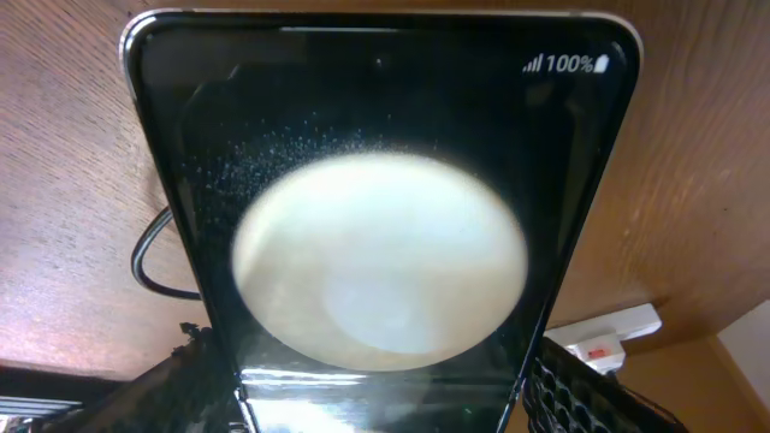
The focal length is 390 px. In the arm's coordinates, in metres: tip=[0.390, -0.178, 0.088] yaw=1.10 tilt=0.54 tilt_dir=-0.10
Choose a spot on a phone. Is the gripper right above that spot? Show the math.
Phone: pixel (487, 92)
Where the gripper would land: (381, 355)
Gap right in the image ≈ 0.020 m
Gap up in the image ≈ 0.061 m
Image right, in the arm's axes = (cos(yaw), sin(yaw)) = (cos(1.10), sin(1.10)) = (0.454, 0.891)
Image up, in the arm's axes = (-sin(yaw), cos(yaw)) = (-0.891, 0.454)
Move = gap right * image right + gap up * image up = 0.020 * (0.454, 0.891) + 0.061 * (-0.891, 0.454) = (-0.045, 0.046) m
Target = tip + move = (0.390, -0.178) + (-0.045, 0.046) = (0.345, -0.132) m
Length of the move = sqrt((-0.045)^2 + 0.046^2) = 0.064 m
Lined up (within 0.02 m)? 0.064 >= 0.02, so no
